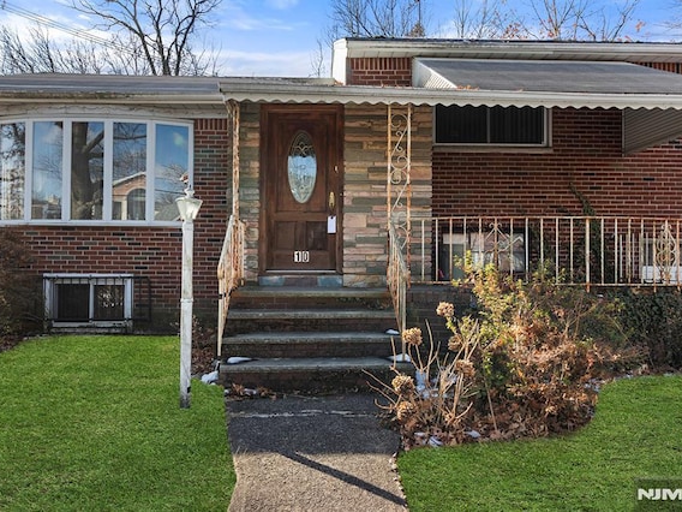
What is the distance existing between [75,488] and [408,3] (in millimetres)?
24356

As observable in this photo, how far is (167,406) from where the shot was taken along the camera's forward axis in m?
4.66

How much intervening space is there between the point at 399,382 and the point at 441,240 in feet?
14.9

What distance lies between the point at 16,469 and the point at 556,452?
3613 mm

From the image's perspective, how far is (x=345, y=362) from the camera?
5.43m

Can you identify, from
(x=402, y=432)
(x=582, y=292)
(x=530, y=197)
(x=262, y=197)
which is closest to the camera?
(x=402, y=432)

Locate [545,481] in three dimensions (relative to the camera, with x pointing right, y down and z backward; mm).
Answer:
(1274, 1403, -3407)

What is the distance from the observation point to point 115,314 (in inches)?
318

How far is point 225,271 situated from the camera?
5.82 metres

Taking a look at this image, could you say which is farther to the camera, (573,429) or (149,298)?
(149,298)

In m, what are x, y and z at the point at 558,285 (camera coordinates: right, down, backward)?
(2.48, 0.34, -6.24)

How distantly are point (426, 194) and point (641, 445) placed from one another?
410 centimetres

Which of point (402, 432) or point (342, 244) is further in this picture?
point (342, 244)

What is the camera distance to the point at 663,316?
6.27 meters

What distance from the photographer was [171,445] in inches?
152

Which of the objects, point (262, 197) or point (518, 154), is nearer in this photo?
point (262, 197)

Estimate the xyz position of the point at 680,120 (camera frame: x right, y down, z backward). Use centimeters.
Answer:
(459, -183, -746)

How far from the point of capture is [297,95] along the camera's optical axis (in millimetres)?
6036

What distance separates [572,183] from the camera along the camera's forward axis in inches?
350

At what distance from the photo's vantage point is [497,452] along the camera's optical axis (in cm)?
381

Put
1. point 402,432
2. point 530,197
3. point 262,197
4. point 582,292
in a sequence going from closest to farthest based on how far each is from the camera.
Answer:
point 402,432 → point 582,292 → point 262,197 → point 530,197

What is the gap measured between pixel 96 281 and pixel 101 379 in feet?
9.98

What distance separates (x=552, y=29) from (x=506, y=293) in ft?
66.8
